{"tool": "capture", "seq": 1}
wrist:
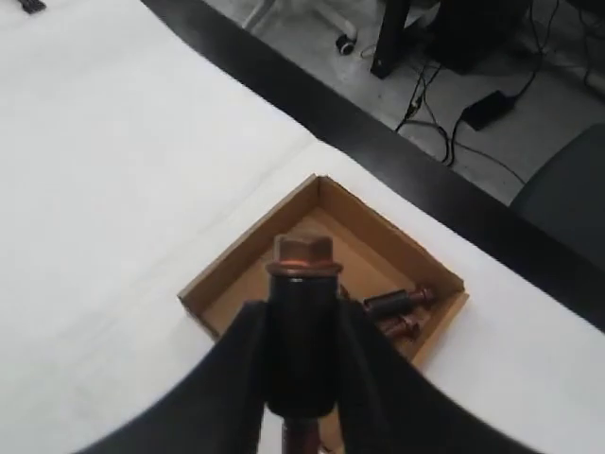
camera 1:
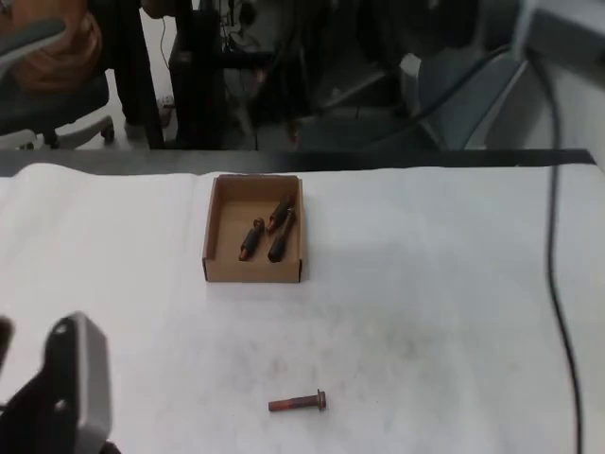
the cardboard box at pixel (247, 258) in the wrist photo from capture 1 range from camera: 36.5 cm.
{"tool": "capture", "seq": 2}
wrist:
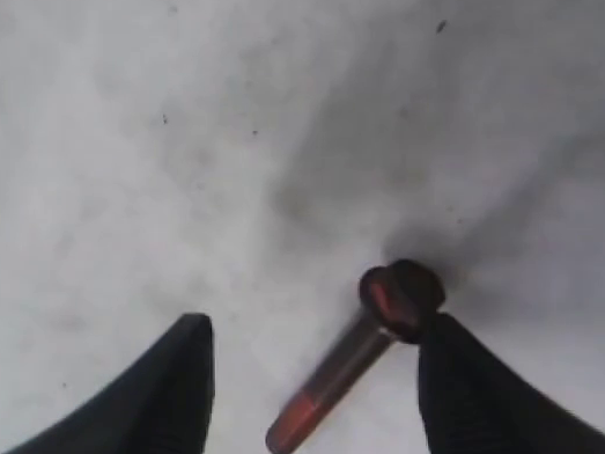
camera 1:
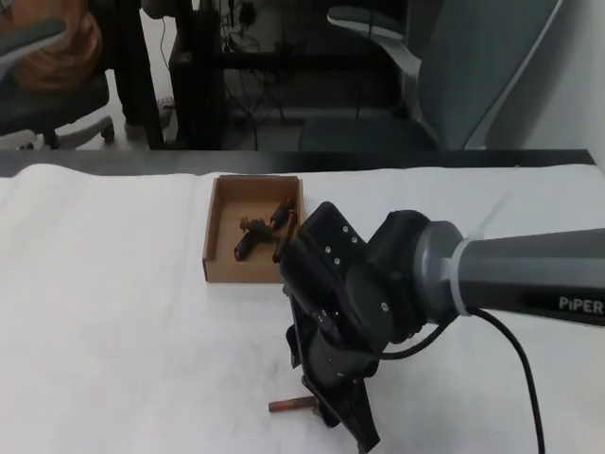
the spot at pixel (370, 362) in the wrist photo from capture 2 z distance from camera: 13.8 cm.
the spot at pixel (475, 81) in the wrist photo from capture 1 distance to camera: 149.3 cm.
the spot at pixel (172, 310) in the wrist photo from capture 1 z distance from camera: 36.2 cm.
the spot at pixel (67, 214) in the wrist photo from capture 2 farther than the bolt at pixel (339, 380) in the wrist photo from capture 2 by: 2.6 cm.
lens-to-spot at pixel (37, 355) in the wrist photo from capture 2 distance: 19.8 cm.
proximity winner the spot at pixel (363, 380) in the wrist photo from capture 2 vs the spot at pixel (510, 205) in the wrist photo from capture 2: The spot at pixel (510, 205) in the wrist photo from capture 2.
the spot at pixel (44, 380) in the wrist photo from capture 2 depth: 20.2 cm.
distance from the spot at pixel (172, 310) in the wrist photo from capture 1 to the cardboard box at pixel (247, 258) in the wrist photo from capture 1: 7.1 cm.
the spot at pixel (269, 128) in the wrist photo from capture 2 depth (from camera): 13.3 cm.
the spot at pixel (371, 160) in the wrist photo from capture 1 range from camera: 44.9 cm.
